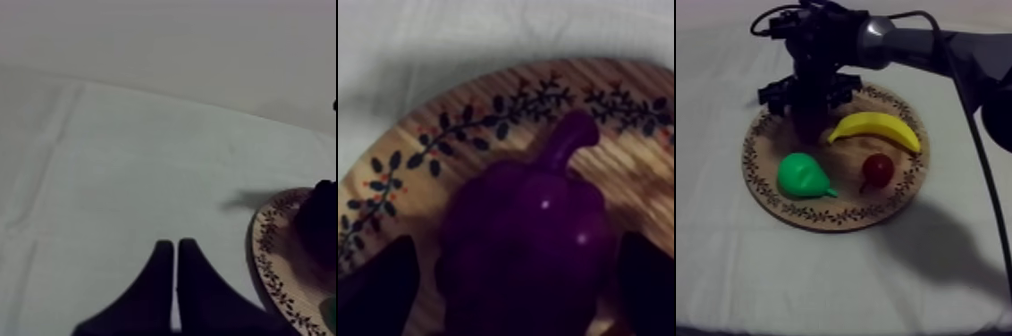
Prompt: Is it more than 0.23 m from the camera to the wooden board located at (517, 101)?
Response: no

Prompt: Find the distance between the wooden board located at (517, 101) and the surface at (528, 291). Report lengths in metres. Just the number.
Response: 0.079

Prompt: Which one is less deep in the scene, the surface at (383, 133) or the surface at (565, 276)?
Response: surface at (565, 276)

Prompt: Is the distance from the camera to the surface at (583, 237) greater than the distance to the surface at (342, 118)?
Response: no

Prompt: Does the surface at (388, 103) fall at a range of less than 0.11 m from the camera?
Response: no

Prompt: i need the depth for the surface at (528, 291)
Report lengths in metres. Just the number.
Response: 0.098

